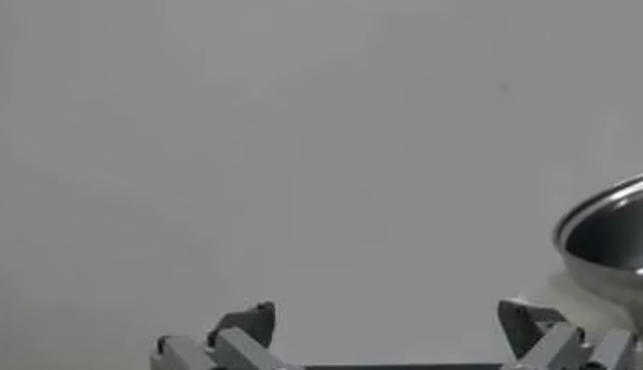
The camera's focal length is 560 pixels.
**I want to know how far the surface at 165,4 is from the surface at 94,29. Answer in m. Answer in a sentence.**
The distance from the surface at 165,4 to the surface at 94,29 is 0.09 m.

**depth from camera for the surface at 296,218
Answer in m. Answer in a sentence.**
Looking through the camera, the surface at 296,218 is about 0.66 m away.

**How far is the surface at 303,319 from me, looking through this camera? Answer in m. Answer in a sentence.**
Measured from the camera, the surface at 303,319 is 0.68 m away.

